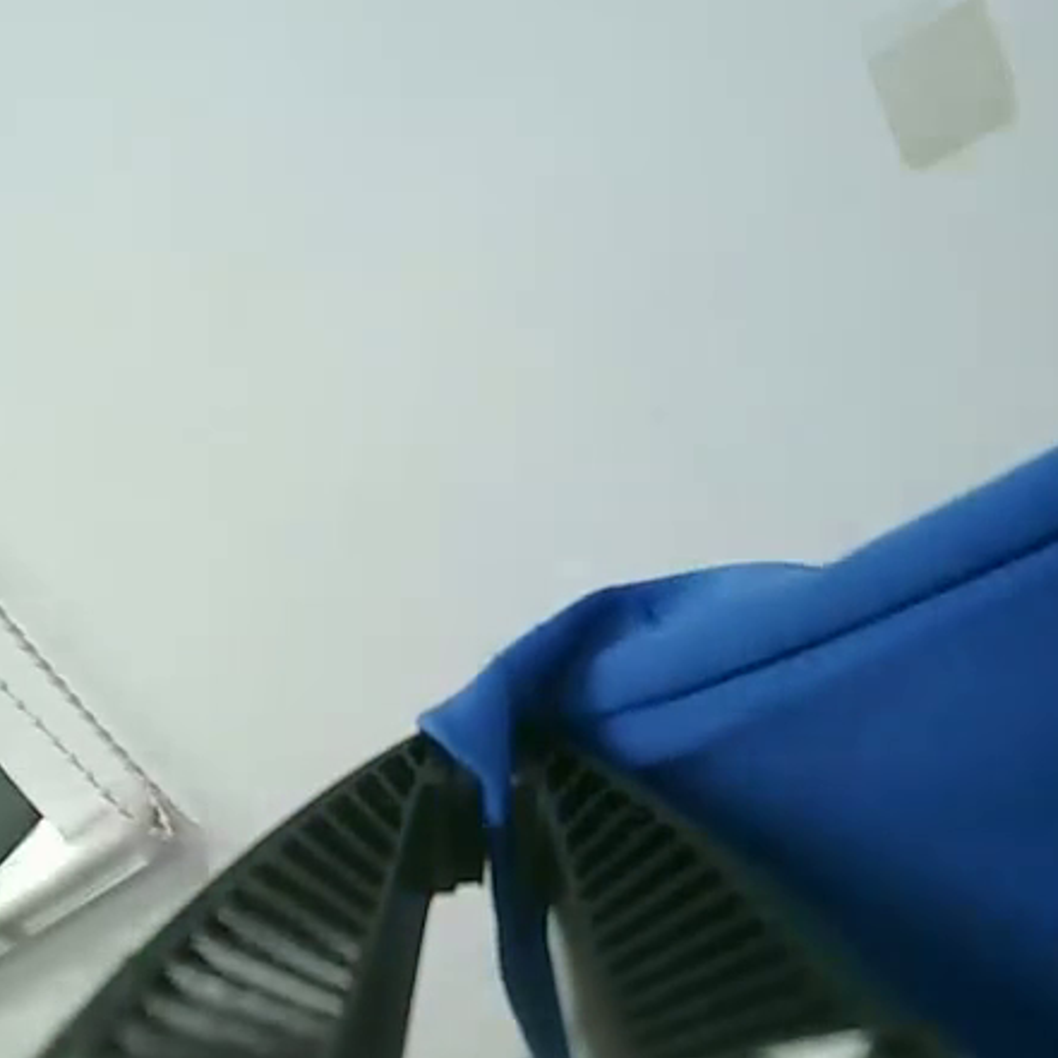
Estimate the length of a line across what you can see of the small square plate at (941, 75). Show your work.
True span ≈ 6.2 cm
Opposite edges: (883, 106), (1003, 57)
Span in pixels = √((1003 - 883)² + (106 - 57)²) = 130 px
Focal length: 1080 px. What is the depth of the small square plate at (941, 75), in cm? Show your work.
Depth = focal length · true span / span in pixels = 1080 · 6.2 / 130 = 51.5 cm
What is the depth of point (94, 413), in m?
0.602
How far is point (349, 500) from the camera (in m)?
0.613
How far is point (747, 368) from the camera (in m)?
0.594
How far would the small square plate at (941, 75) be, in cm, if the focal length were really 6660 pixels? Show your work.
Depth = focal length · true span / span in pixels = 6660 · 6.2 / 130 = 317.6 cm
